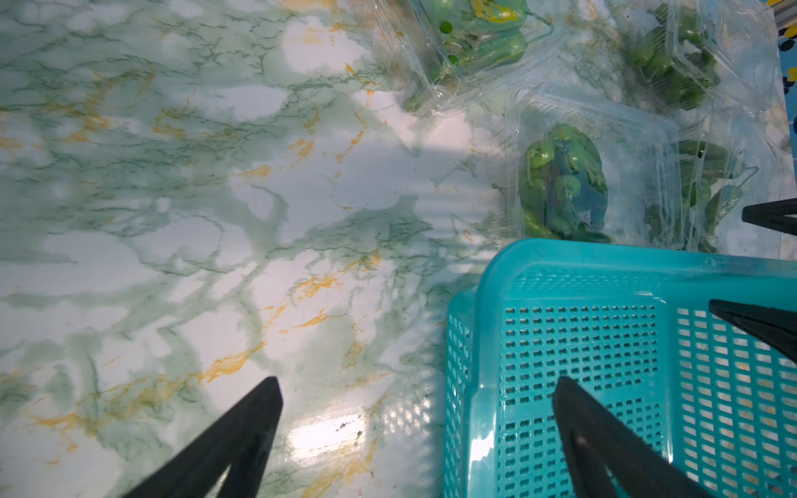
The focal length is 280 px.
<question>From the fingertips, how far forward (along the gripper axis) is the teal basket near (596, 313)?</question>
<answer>15.4 centimeters</answer>
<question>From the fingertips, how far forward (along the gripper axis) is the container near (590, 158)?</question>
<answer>20.0 centimeters</answer>
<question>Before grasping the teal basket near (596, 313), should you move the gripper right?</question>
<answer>yes</answer>
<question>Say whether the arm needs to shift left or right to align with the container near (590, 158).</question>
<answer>right</answer>
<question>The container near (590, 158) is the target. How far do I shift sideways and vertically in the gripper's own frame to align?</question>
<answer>16.7 centimeters to the right, then 2.9 centimeters up</answer>
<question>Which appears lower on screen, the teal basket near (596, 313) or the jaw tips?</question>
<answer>the jaw tips</answer>
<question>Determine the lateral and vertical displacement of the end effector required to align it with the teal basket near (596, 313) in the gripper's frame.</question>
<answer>18.5 centimeters to the right, then 10.6 centimeters down</answer>
